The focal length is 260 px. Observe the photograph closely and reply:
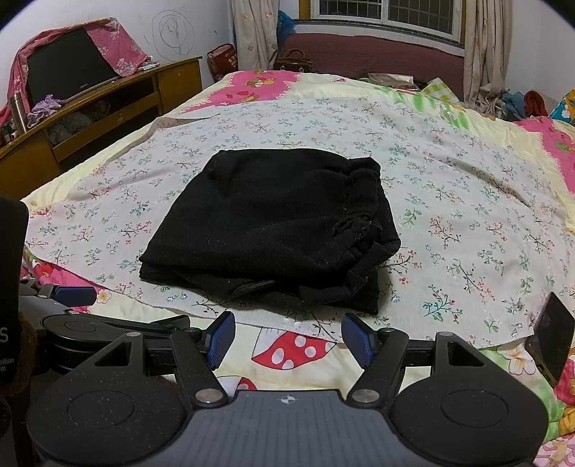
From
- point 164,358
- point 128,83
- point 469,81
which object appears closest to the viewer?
point 164,358

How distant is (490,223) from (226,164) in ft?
1.304

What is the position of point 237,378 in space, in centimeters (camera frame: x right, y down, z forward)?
(-4.0, 9.6, 18.7)

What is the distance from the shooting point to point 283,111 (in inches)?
25.17

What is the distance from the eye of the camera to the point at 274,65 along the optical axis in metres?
1.715

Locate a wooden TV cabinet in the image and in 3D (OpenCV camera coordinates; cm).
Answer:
(107, 104), at (-81.1, -66.3, 84.3)

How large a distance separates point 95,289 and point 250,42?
7.215 ft

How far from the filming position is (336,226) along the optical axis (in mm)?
249

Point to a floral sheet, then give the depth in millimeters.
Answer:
(467, 223), 325 millimeters

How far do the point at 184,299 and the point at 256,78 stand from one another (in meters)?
1.014

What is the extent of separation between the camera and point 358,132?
1.752 feet

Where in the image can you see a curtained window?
(388, 14)

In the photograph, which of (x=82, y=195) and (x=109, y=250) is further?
(x=82, y=195)

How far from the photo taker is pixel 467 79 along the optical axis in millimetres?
1297

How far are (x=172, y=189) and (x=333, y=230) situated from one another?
11.27 inches

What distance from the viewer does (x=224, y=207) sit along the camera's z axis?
0.998ft

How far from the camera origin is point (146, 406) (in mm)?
47

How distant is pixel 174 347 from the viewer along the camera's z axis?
75 mm

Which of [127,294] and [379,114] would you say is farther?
[379,114]

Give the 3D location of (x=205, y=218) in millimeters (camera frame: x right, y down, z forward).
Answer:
(-94, -39, 289)
